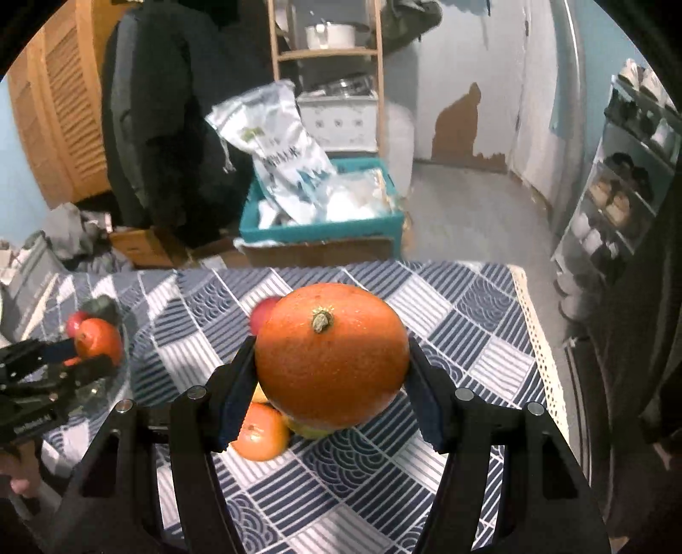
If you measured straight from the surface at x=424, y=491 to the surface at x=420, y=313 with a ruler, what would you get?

Roughly 22.9 centimeters in a straight line.

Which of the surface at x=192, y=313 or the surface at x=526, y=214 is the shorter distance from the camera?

Looks like the surface at x=192, y=313.

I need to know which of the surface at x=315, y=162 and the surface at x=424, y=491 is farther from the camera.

Farther: the surface at x=315, y=162

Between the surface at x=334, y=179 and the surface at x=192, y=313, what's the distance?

Looks like 38.2 centimeters.

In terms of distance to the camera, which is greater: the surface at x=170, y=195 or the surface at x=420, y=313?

the surface at x=170, y=195

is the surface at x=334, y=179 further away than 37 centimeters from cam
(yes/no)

yes

